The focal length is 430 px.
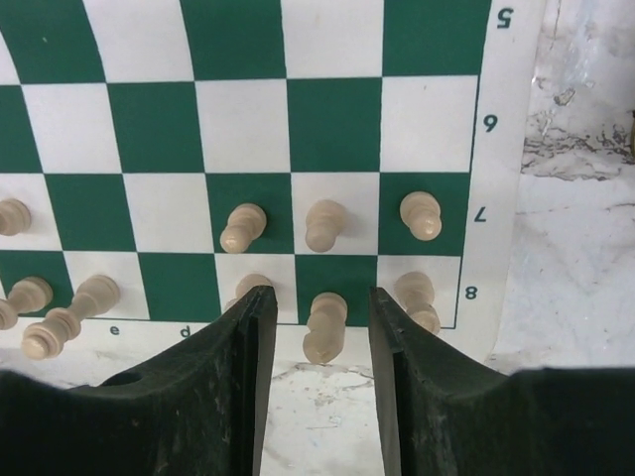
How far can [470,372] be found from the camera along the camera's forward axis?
2.88 inches

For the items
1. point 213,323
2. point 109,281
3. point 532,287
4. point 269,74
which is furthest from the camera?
point 109,281

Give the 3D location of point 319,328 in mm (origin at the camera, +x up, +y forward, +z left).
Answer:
(-37, 173, -1)

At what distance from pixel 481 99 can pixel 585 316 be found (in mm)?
111

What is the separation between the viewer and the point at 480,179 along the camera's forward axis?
17.3 centimetres

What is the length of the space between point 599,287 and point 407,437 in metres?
0.16

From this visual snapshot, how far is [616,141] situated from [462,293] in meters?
0.09

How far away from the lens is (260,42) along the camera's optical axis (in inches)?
6.45

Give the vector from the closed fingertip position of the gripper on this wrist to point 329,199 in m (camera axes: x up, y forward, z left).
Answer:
(0.036, 0.034, -0.004)

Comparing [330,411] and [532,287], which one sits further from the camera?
[330,411]

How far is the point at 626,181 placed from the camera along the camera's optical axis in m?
0.17

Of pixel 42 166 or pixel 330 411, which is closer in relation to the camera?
pixel 42 166

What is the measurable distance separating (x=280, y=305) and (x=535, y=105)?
0.453ft

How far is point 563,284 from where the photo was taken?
186 mm

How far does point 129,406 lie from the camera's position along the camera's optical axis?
47 millimetres

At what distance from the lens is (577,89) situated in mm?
158

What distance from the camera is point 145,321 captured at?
0.22 metres

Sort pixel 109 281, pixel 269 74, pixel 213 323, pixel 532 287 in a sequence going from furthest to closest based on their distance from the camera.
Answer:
pixel 109 281, pixel 532 287, pixel 269 74, pixel 213 323

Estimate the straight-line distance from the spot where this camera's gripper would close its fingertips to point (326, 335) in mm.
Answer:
27

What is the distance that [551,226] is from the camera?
0.18 metres

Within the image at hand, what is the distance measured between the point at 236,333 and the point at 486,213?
0.12 metres

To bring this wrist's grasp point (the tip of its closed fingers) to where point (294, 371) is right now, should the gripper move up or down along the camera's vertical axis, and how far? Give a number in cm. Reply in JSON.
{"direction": "down", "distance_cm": 4.8}

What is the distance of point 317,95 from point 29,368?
213mm

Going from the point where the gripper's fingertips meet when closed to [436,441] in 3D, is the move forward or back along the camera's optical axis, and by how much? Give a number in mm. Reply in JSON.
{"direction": "back", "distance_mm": 96}

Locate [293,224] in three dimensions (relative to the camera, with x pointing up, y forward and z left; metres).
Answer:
(0.006, 0.189, 0.010)

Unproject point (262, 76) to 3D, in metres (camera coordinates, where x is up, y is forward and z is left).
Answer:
(0.063, 0.168, 0.021)
